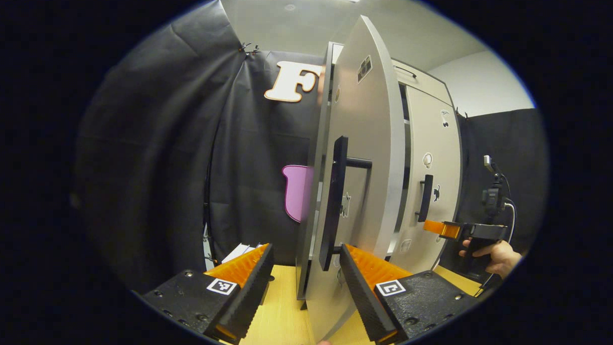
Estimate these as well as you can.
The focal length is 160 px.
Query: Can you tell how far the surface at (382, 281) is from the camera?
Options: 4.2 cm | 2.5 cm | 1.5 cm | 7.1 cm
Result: 7.1 cm
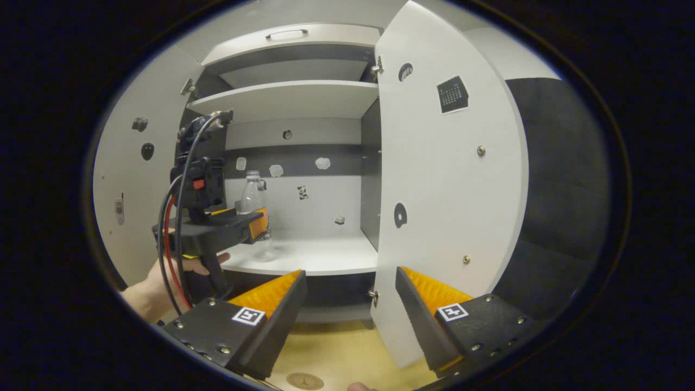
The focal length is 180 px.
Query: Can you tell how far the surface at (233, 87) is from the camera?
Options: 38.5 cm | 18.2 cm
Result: 38.5 cm
